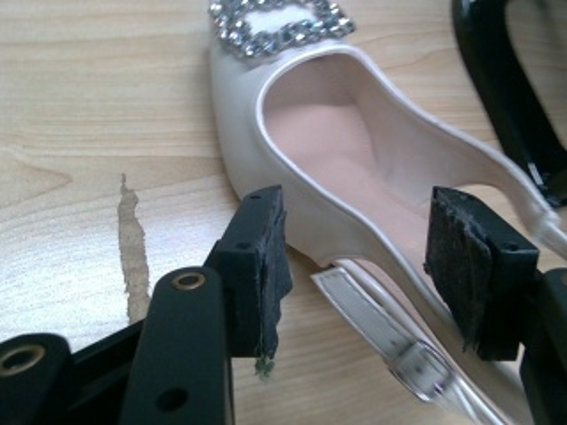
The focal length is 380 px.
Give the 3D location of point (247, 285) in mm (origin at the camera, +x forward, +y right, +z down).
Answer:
(77, -7, 14)

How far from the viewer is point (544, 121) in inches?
9.07

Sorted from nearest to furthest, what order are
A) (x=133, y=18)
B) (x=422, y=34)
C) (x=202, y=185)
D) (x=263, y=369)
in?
(x=263, y=369)
(x=202, y=185)
(x=133, y=18)
(x=422, y=34)

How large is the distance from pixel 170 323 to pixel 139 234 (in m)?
0.10

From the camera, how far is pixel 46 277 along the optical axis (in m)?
0.14

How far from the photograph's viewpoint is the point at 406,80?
0.23 metres

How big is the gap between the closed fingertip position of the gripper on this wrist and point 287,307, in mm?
63

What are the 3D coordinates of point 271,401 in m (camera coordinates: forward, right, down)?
(0.147, -0.004, 0.072)

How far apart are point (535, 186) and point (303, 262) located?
0.15 m

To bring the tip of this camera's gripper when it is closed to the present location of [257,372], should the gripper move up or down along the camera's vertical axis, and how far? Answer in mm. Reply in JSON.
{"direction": "down", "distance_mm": 54}

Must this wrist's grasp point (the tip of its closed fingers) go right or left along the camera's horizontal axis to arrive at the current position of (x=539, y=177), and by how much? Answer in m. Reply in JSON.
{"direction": "right", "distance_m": 0.130}

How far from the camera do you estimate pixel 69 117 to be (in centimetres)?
16.6

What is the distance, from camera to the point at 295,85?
176mm

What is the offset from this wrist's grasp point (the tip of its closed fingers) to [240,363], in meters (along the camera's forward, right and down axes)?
(0.038, -0.037, 0.052)

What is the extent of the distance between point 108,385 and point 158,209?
0.10 metres

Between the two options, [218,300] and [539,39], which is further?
[539,39]

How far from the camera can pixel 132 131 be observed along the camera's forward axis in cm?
17.1

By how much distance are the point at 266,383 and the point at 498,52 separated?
24.9 cm

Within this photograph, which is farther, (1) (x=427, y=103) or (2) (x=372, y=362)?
(1) (x=427, y=103)

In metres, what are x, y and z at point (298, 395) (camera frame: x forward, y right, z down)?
(0.150, 0.006, 0.072)

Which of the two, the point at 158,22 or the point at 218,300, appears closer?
the point at 218,300

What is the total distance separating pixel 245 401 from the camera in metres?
0.14

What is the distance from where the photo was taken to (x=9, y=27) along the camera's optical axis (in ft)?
0.57

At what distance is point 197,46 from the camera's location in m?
0.20

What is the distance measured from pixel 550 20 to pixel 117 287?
37.4 cm

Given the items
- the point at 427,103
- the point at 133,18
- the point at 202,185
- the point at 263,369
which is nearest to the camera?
the point at 263,369

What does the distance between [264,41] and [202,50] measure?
0.04m
